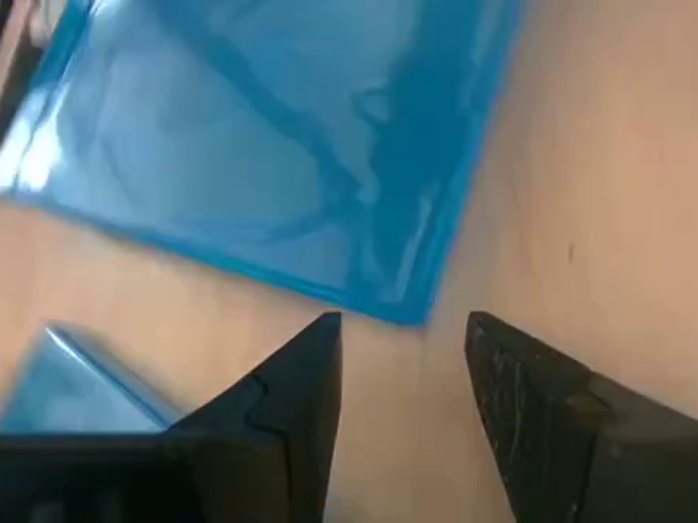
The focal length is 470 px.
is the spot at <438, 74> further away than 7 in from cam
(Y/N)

N.

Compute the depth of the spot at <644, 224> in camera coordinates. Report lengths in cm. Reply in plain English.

The spot at <644, 224> lies at roughly 10.7 cm from the camera.

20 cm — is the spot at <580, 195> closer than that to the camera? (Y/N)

Y.

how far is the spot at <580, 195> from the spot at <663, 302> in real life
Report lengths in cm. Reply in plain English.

The real-world distance between the spot at <663, 302> and the spot at <580, 195> is approximately 3.2 cm.

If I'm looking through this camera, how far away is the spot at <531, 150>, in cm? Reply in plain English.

From the viewpoint of this photo, the spot at <531, 150> is 12.6 cm away.

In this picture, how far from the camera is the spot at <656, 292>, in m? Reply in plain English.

Along the camera's viewing axis, the spot at <656, 292> is 0.101 m out.

